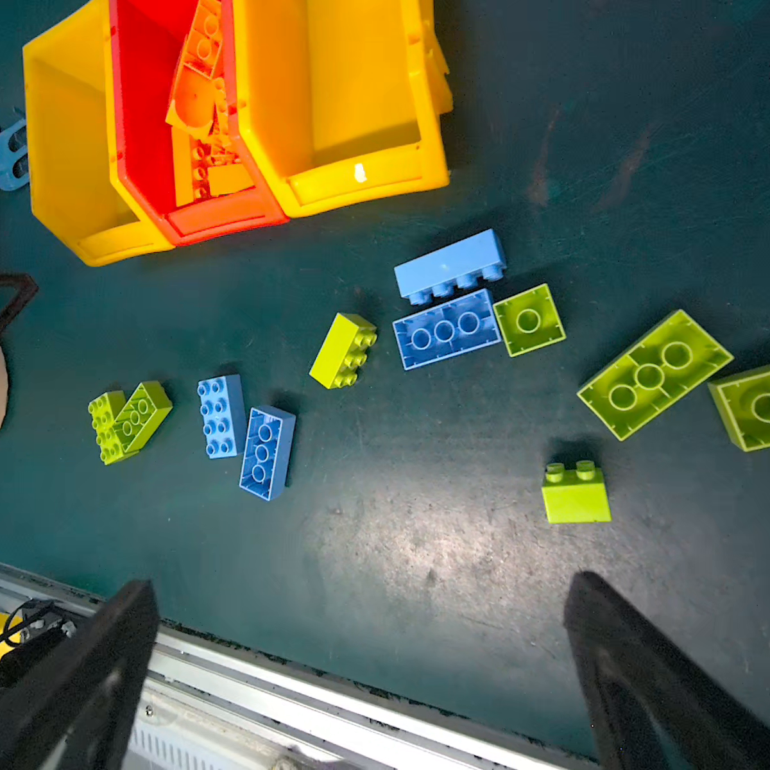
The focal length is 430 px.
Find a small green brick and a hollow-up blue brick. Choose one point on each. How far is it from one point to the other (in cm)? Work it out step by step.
Small green brick: pixel (529, 319), depth ≈ 25.8 cm
Hollow-up blue brick: pixel (447, 330), depth ≈ 28.4 cm
Difference across the image ≈ 4.3 cm
Depth difference = 28.4 − 25.8 = 2.6 cm
Distance = √(difference across the image² + depth difference²) = √(4.3² + 2.6²) = 5.0 cm
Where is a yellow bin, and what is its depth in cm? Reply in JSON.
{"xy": [344, 94], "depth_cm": 32.4}
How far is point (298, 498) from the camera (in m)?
0.36
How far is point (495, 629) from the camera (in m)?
0.29
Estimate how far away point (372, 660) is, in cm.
33.0
